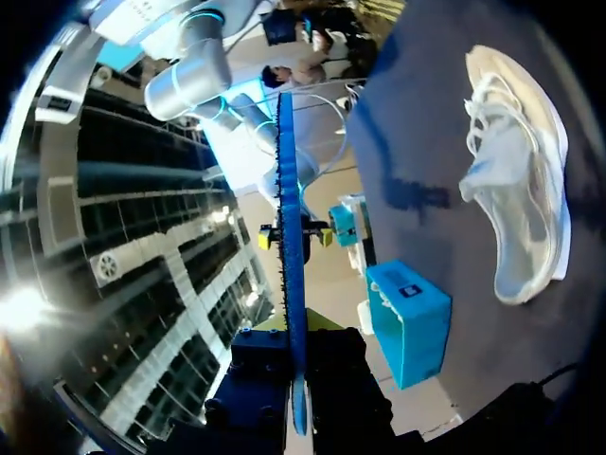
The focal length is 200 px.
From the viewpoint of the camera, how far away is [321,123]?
195.7cm

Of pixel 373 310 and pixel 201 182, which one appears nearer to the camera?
pixel 373 310

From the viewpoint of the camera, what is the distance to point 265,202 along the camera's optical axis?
7.807 feet

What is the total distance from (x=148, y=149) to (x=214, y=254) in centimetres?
351.8

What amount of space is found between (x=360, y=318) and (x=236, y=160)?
2276mm

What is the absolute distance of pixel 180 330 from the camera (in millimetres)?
3536

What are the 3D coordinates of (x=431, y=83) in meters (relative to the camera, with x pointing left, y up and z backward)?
(-0.242, 0.276, -0.234)

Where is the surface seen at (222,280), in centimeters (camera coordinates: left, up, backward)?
(235.1, -143.3, -560.9)

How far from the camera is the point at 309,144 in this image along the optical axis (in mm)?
2044

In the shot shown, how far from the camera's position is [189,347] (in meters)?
3.616

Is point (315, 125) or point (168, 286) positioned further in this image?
point (168, 286)

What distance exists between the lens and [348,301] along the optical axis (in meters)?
2.569

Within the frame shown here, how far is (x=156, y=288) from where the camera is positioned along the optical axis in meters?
3.295

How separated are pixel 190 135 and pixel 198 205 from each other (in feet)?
7.455

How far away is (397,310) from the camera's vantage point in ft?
1.330

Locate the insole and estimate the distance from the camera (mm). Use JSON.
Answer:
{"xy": [292, 274], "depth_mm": 71}

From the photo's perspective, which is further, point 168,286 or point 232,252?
point 232,252

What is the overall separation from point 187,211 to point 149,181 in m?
1.388
